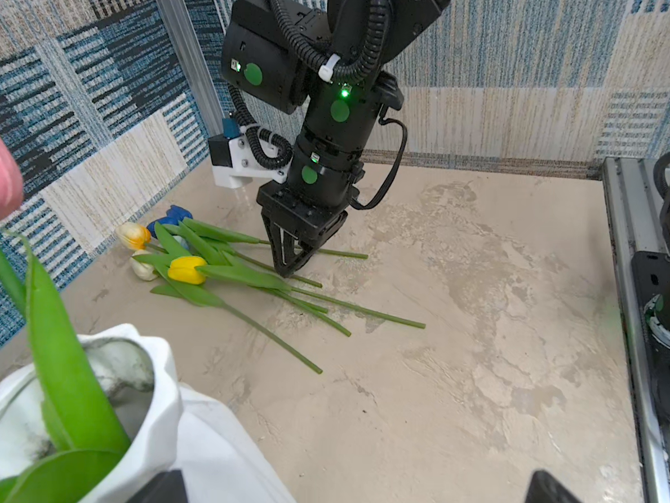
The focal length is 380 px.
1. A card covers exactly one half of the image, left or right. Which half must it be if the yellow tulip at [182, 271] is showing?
right
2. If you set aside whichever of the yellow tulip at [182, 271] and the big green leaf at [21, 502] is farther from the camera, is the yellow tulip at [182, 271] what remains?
no
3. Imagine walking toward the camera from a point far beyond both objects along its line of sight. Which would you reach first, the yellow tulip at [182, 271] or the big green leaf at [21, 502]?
the yellow tulip
